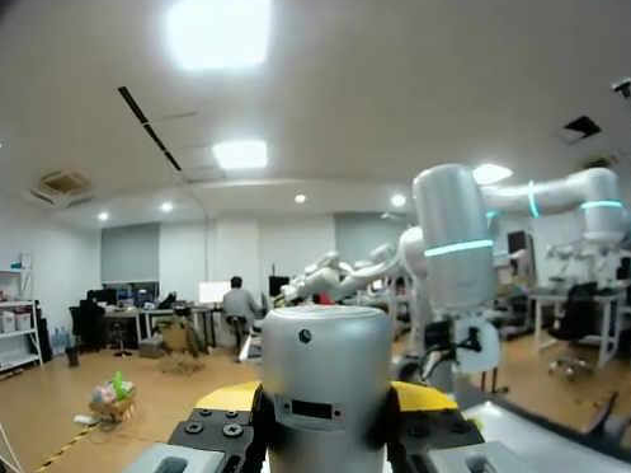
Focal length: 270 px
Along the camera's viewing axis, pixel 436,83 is 185 centimetres out.
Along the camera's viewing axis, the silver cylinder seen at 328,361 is 7 centimetres out.
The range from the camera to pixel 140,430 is 136 centimetres.
